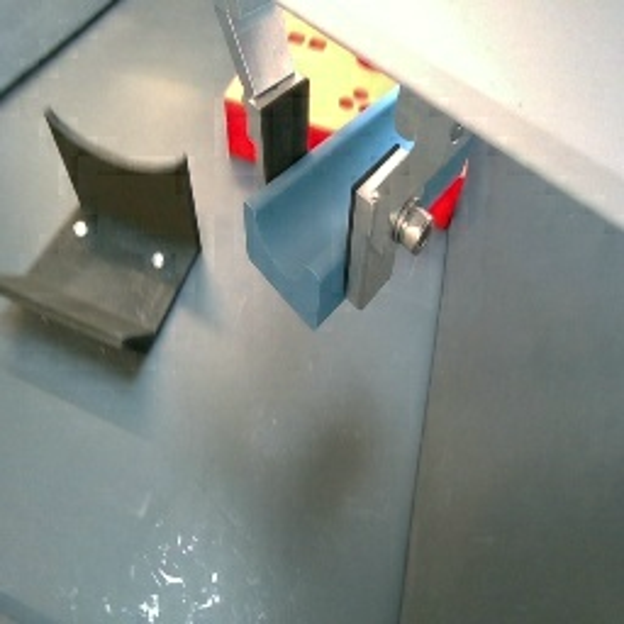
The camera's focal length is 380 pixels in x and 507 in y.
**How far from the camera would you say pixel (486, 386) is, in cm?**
24.4

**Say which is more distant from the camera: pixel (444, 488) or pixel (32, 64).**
pixel (32, 64)

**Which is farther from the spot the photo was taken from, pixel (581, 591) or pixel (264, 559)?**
pixel (264, 559)

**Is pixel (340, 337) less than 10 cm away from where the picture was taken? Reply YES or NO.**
NO.

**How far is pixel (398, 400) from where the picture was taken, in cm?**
28.0

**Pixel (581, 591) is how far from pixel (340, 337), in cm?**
18.4

